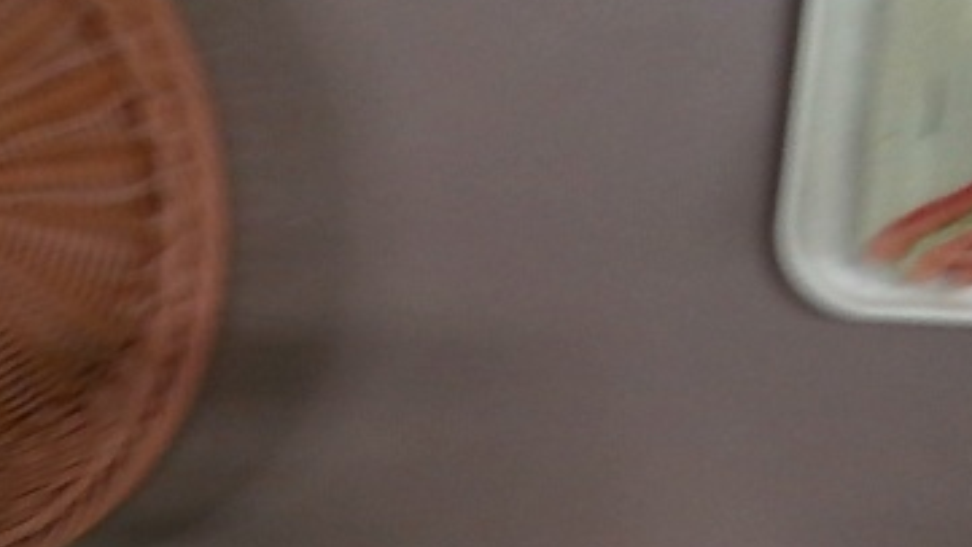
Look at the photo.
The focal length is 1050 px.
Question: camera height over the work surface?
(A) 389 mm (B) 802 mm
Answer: (A)

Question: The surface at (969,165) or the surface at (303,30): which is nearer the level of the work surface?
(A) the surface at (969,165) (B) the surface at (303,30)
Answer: (B)

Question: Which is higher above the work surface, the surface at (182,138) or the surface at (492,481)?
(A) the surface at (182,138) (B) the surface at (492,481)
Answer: (A)

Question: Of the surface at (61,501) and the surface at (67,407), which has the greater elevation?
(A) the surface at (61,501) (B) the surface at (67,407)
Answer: (A)

